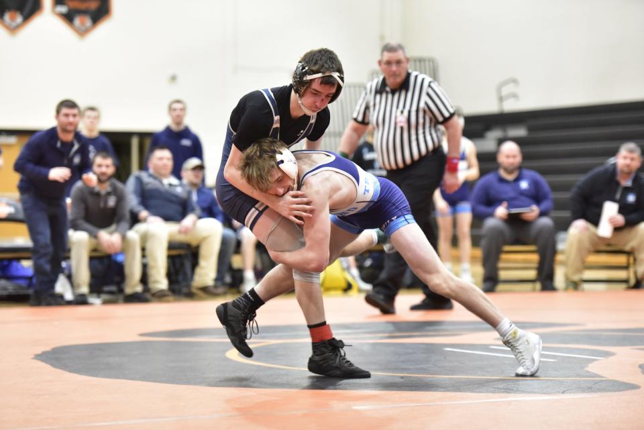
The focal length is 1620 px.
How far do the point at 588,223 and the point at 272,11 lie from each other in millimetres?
12172

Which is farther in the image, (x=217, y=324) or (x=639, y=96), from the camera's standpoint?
(x=639, y=96)

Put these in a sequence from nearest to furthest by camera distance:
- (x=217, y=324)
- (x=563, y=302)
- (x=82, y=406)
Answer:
(x=82, y=406)
(x=217, y=324)
(x=563, y=302)

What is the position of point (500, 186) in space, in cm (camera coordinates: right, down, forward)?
(160, -26, 1454)

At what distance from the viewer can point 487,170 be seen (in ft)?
78.3

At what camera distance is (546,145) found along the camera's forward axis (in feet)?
78.3

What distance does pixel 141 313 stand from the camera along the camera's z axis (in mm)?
10344

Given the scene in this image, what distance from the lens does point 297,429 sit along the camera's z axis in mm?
4047

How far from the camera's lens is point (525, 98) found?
26656 millimetres

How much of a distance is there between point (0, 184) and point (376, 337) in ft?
47.5

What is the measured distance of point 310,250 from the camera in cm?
550

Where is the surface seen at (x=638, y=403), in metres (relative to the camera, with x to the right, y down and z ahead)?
(0.90, 0.53, 4.57)

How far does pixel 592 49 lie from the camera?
25.4 m

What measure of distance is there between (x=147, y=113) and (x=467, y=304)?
18002 mm

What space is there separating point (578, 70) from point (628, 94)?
1159mm

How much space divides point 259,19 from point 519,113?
4.36 metres

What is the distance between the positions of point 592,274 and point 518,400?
12983 mm

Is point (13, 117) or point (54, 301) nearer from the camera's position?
point (54, 301)

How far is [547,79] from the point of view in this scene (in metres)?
26.2

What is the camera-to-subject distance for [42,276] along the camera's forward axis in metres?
11.6

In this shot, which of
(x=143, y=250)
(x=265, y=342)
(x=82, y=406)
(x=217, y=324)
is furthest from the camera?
(x=143, y=250)

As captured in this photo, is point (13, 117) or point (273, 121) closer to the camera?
point (273, 121)

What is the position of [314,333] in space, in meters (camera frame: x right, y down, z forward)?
(-0.03, 0.43, 5.86)
